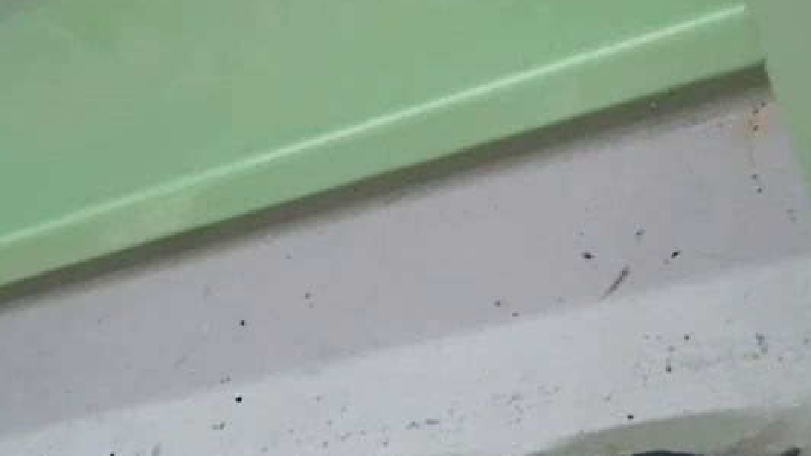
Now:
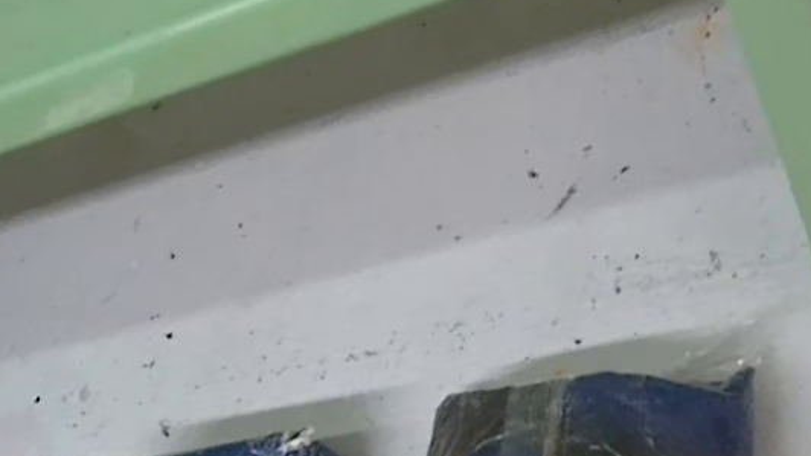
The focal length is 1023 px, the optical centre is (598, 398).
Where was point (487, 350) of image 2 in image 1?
[543, 422]
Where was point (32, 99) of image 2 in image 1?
[157, 205]
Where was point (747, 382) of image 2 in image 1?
out of view
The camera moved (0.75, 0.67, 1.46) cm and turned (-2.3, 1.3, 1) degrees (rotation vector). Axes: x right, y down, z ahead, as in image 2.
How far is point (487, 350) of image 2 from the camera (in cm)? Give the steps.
Same point in image 1: (543, 422)
Lens distortion: small
Corrected for the turn = (543, 422) rotated by (2.3, -1.3, -1) degrees = (520, 382)
Shift in x = 520 - 487 = 33 px
Pixels from centre = 520 - 598 = -78 px
Depth = (focal length × move right - pixels from centre × move ahead) / shift = (1023 × 0.75 - (-78) × 1.46) / 33 = (767.25 - (-113.88)) / 33 = 881.13 / 33 = 26.7 cm
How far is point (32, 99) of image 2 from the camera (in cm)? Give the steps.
Same point in image 1: (157, 205)
Lens distortion: small, but non-square pixels can throw off triangulation
Estimated depth ≈ 16.2 cm
